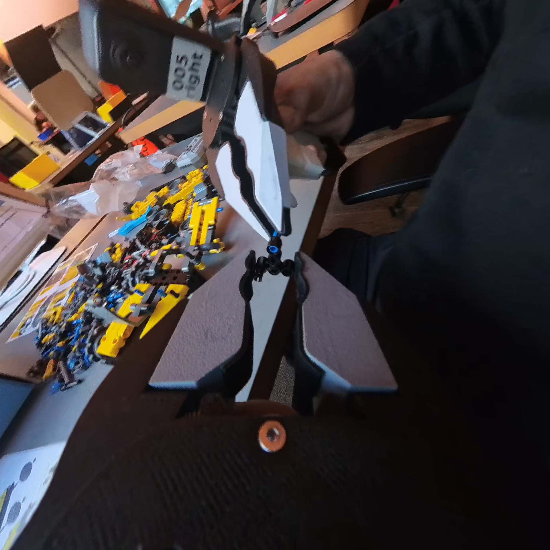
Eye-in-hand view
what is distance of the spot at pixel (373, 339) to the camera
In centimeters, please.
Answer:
7.7cm.
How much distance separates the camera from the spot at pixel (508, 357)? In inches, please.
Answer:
3.4in.
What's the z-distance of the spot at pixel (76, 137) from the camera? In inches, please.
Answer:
64.5in.
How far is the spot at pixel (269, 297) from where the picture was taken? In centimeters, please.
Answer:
21.0cm.
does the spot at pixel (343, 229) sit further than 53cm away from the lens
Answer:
No.
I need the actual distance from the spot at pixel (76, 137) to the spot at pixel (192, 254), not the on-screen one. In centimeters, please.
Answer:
215.3cm.
